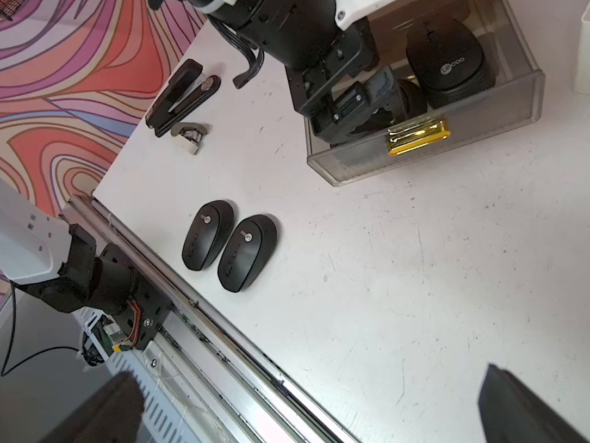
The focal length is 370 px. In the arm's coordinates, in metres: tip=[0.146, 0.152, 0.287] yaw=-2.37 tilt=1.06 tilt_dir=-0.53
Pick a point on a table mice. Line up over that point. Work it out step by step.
Table mice: at (247, 253)
Where the gripper would land: (456, 409)
Offset right in the image ~ -0.215 m
Offset up in the image ~ 0.155 m
Image right, in the arm's axes = (cos(yaw), sin(yaw)) = (cos(-2.37), sin(-2.37)) = (-0.717, -0.697)
Image up, in the arm's axes = (-sin(yaw), cos(yaw)) = (0.697, -0.717)
Move = offset right * image right + offset up * image up = -0.215 * (-0.717, -0.697) + 0.155 * (0.697, -0.717) = (0.262, 0.039) m
Goal = tip + move = (0.146, 0.152) + (0.262, 0.039) = (0.408, 0.191) m
Distance to move = sqrt(0.262**2 + 0.039**2) = 0.265 m
Already lined up (within 0.02 m)? 0.265 >= 0.02, so no
